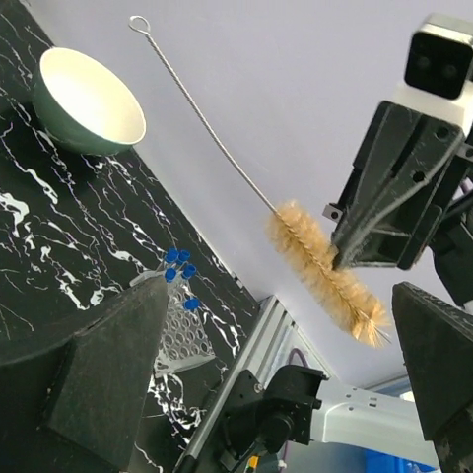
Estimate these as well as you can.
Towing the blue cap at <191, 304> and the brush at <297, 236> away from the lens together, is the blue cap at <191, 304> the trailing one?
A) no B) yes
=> A) no
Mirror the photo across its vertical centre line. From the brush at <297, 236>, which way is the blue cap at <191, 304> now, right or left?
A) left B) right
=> B) right
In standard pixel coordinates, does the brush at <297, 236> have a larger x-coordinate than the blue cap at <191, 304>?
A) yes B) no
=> A) yes
